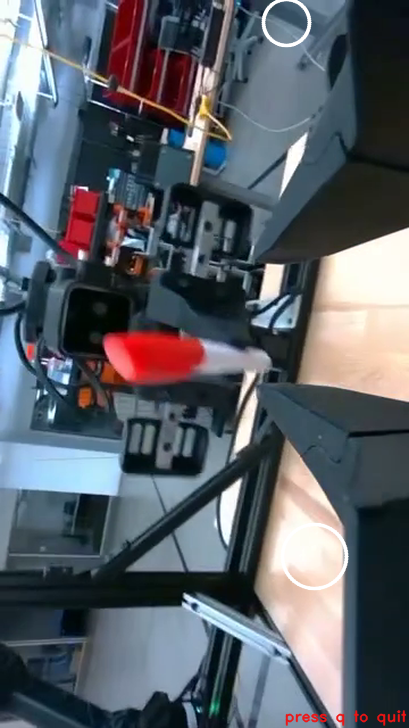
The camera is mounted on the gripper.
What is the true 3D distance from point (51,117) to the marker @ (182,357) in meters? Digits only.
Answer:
5.14
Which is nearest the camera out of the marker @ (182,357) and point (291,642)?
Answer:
marker @ (182,357)
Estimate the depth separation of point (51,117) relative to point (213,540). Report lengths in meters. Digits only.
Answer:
1.46
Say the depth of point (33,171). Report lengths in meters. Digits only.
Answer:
4.12
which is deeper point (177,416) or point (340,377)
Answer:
point (340,377)
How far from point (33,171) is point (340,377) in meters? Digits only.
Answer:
4.77
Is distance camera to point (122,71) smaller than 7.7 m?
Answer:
Yes.
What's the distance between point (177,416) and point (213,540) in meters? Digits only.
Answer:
2.70
